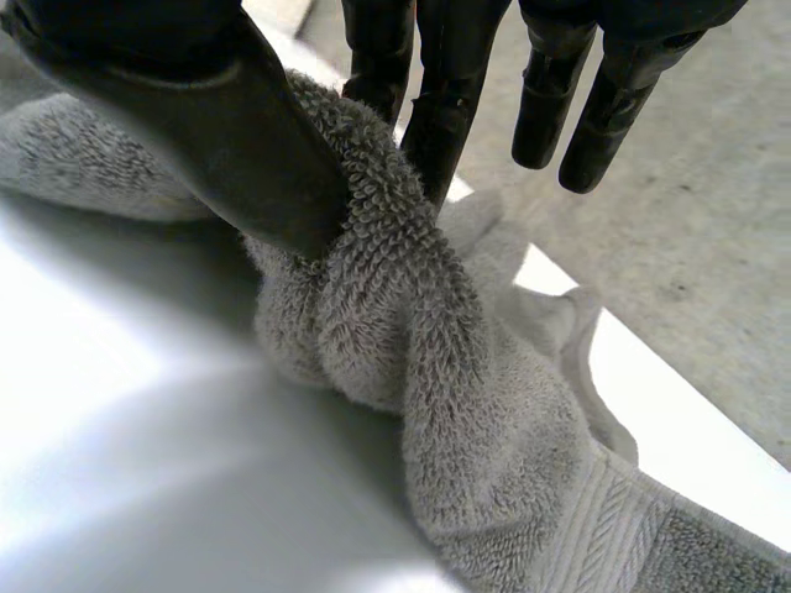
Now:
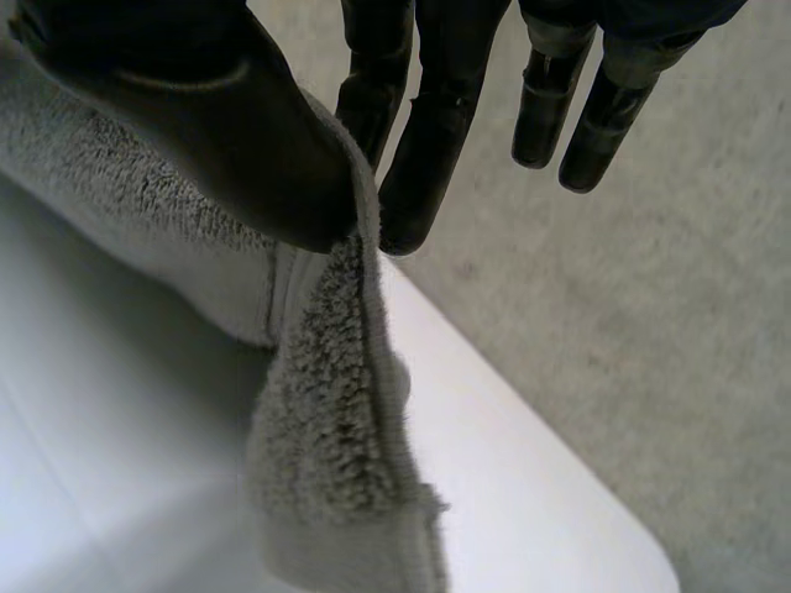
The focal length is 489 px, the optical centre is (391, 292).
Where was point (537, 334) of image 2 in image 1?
[779, 366]
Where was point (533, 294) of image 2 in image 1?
[772, 317]
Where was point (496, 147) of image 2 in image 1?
[715, 143]
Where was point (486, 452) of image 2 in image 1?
[762, 522]
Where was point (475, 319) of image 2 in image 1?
[688, 347]
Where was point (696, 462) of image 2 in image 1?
out of view
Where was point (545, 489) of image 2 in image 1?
out of view
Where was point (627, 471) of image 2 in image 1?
out of view
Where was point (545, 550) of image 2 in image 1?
out of view
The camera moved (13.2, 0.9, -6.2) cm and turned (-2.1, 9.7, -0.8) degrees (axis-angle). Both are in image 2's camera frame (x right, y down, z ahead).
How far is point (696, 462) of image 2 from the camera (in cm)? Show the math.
Same point in image 1: out of view, so can't triangulate
Estimated depth ≈ 58.0 cm
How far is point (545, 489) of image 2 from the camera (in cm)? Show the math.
Same point in image 1: out of view, so can't triangulate
Estimated depth ≈ 53.3 cm
